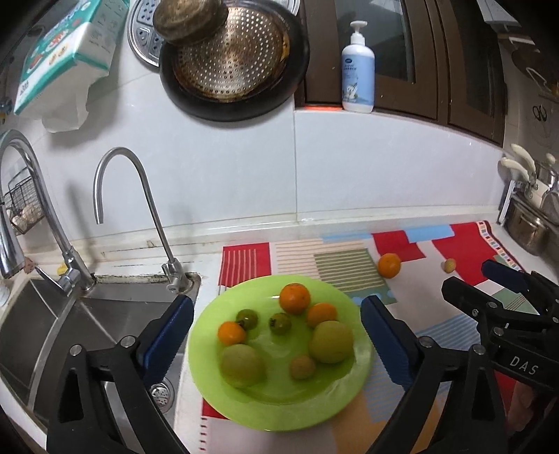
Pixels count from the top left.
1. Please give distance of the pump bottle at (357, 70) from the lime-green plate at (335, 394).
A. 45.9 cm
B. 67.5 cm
A. 45.9 cm
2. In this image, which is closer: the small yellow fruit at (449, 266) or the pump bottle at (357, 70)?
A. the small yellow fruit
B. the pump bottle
B. the pump bottle
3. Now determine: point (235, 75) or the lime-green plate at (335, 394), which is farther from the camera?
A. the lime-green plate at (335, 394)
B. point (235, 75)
B. point (235, 75)
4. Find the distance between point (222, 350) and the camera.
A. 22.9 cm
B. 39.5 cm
A. 22.9 cm
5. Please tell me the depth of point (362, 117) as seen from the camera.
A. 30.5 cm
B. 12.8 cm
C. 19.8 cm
A. 30.5 cm
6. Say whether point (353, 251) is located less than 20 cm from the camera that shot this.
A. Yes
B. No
B. No
